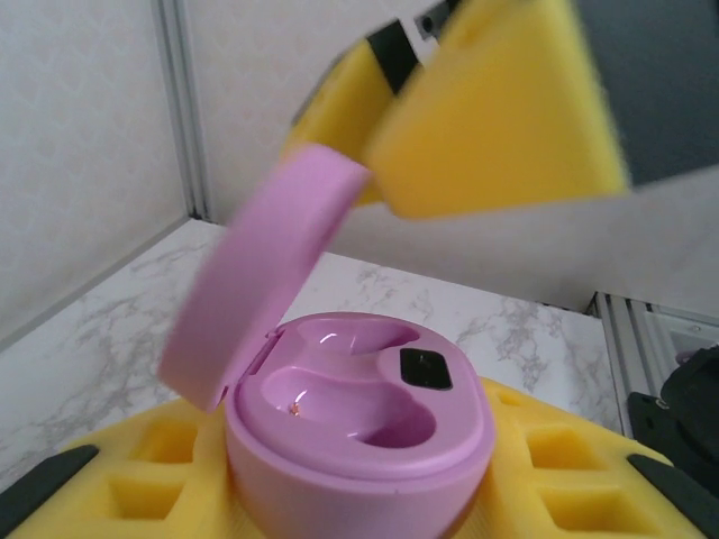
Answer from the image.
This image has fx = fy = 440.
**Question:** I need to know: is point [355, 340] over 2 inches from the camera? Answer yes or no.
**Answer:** Yes

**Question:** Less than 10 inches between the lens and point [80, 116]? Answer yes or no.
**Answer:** No

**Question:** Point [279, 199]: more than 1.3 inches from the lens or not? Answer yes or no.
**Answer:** Yes

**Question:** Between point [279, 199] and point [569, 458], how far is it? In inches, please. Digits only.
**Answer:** 2.3

